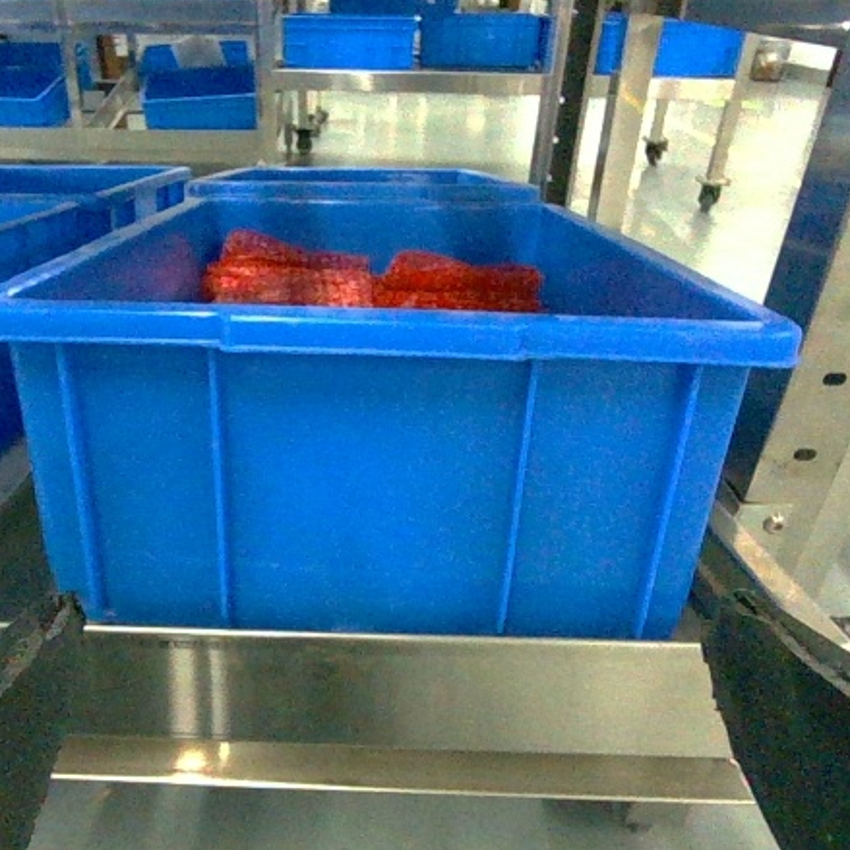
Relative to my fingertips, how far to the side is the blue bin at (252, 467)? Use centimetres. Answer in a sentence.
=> The lateral shift required before the jaws line up with the blue bin at (252, 467) is 4.2 cm to the left.
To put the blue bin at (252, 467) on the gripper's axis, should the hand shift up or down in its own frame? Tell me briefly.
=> Move down.
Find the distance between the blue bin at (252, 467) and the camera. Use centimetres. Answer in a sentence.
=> In camera coordinates, the blue bin at (252, 467) has a depth of 34.7 cm.
